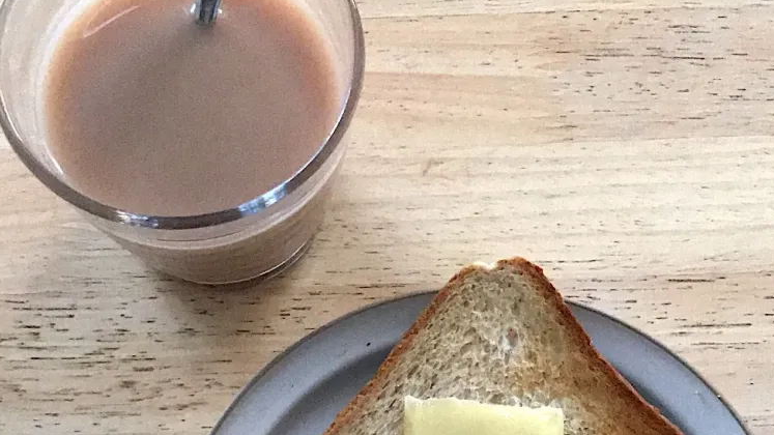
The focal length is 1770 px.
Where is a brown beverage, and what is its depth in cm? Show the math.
Pixel: (189, 92)
Edges: (43, 113), (335, 68)
Apparent size = √((335 - 43)² + (113 - 68)²) = 295 px
Real size ≈ 7.5 cm
Distance from the camera = focal length × real size / apparent size = 1770 × 7.5 / 295 = 45.0 cm
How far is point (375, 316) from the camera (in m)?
0.477
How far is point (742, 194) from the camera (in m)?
0.497
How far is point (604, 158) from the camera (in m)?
0.498
